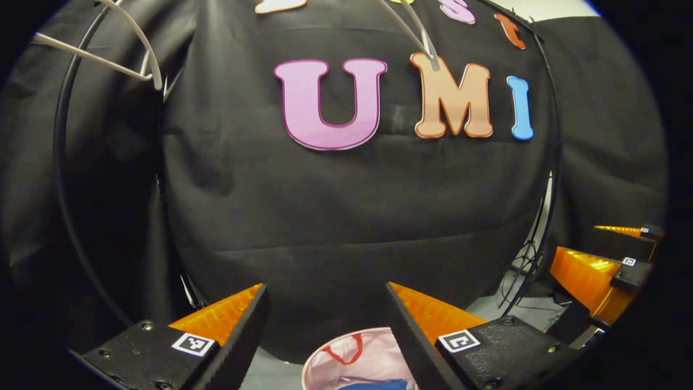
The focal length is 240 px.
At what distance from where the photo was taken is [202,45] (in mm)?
417

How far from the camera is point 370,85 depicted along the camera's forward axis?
21.22 inches

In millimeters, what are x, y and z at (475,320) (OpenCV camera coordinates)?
(68, 74, 89)

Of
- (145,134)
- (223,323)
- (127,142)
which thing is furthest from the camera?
(145,134)

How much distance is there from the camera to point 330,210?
59.7 centimetres

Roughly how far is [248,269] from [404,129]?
0.604 m

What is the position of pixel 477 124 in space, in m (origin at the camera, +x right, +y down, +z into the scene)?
(0.415, -0.241, 0.608)

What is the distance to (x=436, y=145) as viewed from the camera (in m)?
0.606

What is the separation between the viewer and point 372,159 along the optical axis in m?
0.590

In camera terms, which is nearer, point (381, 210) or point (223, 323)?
point (223, 323)

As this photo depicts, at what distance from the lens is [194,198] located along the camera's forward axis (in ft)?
1.624

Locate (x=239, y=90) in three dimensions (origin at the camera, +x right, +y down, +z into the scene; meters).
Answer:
(-0.268, -0.303, 0.489)

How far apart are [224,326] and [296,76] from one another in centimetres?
60.0

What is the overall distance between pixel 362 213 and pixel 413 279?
1.104 feet

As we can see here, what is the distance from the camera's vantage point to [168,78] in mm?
394

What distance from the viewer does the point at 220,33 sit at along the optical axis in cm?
42.3

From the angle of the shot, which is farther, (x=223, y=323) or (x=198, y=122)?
(x=198, y=122)

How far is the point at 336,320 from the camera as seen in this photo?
695mm

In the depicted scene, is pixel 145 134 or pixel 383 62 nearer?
pixel 145 134

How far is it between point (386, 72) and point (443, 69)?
18.5 centimetres

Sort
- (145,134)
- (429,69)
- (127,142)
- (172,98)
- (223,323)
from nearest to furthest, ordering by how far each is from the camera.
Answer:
(223,323), (127,142), (145,134), (172,98), (429,69)

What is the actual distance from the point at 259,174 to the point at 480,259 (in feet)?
2.829

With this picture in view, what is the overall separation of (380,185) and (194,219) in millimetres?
501
